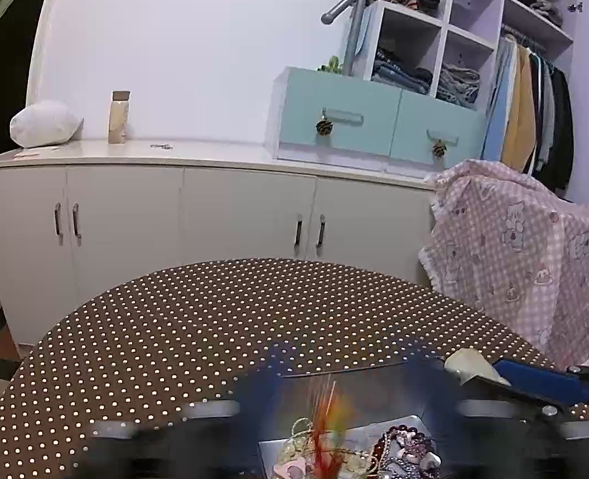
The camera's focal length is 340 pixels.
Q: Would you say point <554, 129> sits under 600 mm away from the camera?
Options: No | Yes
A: No
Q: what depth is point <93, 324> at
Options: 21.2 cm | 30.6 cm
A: 30.6 cm
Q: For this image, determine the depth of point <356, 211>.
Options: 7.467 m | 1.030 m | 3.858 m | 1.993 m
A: 1.030 m
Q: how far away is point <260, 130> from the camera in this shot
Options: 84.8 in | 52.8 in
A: 52.8 in
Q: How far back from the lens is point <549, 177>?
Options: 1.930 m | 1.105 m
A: 1.105 m
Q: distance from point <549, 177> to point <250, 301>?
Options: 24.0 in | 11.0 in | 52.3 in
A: 52.3 in
